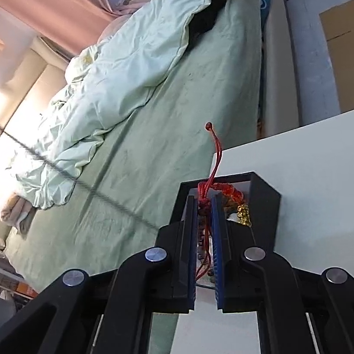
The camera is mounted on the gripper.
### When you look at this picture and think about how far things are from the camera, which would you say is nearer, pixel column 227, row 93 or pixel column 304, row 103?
Should be pixel column 227, row 93.

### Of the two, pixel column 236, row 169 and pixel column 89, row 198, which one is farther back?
That's pixel column 89, row 198.

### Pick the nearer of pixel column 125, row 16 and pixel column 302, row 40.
Pixel column 302, row 40 is closer to the camera.

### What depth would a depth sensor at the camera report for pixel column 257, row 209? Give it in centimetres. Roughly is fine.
It's about 24 centimetres away.

